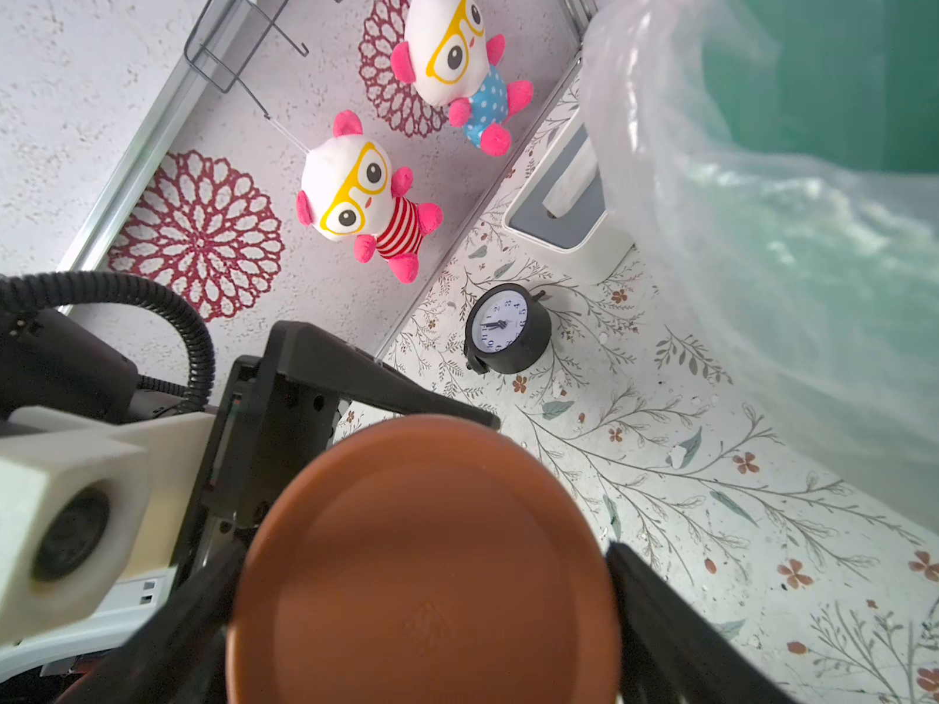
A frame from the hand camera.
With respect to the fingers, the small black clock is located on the right.
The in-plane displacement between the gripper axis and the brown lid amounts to 0.1 cm left and 1.9 cm up.
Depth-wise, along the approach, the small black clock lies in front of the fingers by 31.8 cm.
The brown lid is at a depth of 7.5 cm.
